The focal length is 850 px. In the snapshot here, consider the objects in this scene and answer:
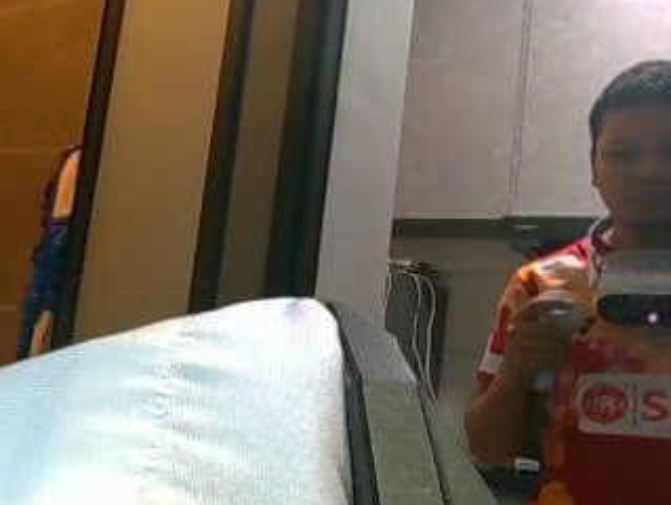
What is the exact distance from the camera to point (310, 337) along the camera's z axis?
9.5cm

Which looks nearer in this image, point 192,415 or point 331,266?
point 192,415

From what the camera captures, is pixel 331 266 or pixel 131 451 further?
pixel 331 266

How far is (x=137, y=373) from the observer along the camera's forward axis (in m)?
0.08

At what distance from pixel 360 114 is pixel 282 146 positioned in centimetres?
17.8

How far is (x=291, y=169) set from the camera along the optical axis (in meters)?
1.08

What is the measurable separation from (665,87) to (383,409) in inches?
46.37

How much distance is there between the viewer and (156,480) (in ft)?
0.23

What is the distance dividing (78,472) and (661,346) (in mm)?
1175

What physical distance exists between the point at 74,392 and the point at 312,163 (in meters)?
1.02

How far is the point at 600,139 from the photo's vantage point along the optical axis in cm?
120.9

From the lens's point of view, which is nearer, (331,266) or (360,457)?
(360,457)

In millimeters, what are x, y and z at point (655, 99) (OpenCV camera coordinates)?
(408, -199, 1161)

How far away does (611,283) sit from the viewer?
1.19 meters

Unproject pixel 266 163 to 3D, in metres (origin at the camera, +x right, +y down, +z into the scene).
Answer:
(-0.088, -0.113, 1.070)

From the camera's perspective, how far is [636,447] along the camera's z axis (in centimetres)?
115.1

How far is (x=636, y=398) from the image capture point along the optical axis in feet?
3.80

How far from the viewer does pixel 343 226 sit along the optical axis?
3.889ft

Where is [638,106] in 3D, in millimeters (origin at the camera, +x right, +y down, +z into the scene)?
(389, -192, 1166)

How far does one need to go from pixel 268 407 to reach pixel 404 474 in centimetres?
1.4

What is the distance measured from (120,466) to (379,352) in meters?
0.03
